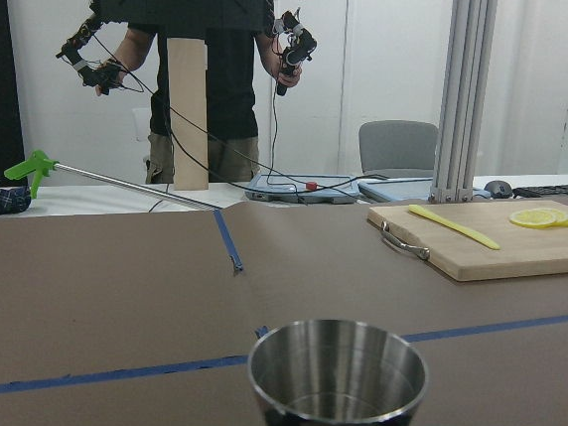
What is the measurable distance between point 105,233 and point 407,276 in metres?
0.37

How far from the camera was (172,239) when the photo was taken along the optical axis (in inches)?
22.52

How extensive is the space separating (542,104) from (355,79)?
1.01 metres

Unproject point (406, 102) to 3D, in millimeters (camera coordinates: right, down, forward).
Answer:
(742, -667, 2779)

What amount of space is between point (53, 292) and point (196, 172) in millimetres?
867

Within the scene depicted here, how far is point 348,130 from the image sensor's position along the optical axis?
8.980ft

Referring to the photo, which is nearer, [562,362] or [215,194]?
[562,362]

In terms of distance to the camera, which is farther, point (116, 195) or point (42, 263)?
point (116, 195)

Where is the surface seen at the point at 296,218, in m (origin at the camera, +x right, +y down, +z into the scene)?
(0.018, 0.009, 0.669)

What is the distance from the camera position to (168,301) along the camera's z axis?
41.4 centimetres

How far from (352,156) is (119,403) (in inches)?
102.27

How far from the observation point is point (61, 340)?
350mm

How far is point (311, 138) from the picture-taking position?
8.869 ft

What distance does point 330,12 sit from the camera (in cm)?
253.6

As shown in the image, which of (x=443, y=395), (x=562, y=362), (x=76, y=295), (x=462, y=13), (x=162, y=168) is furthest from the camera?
(x=162, y=168)

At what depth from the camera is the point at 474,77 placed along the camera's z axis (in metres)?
0.71

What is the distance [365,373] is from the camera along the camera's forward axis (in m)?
0.23

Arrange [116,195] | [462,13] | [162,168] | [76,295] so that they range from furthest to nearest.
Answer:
[162,168]
[116,195]
[462,13]
[76,295]

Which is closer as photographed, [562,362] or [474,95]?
[562,362]

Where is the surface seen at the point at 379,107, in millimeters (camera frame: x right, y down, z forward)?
(572, -628, 2746)

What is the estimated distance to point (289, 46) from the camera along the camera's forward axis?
1294mm

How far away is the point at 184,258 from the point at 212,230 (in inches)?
3.92

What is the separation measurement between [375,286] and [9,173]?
1.08 meters
